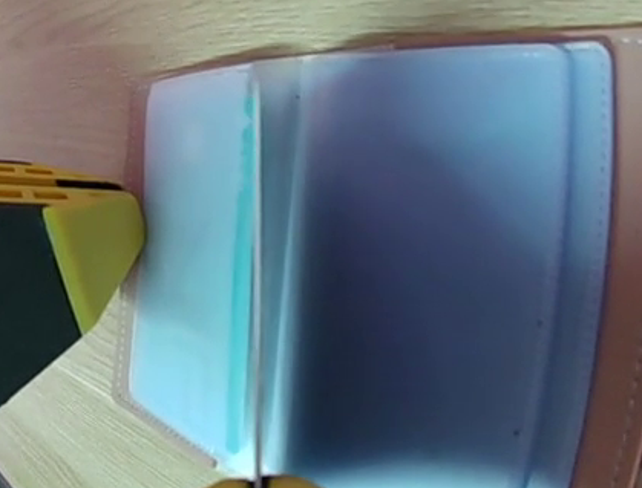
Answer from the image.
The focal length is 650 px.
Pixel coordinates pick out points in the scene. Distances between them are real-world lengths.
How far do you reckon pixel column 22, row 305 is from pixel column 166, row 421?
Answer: Straight line: 6 centimetres.
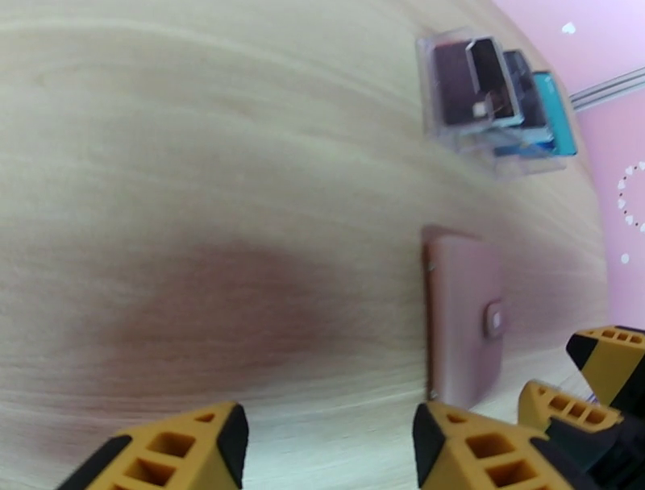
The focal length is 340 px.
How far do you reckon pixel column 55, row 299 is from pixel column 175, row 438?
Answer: Straight line: 8 centimetres.
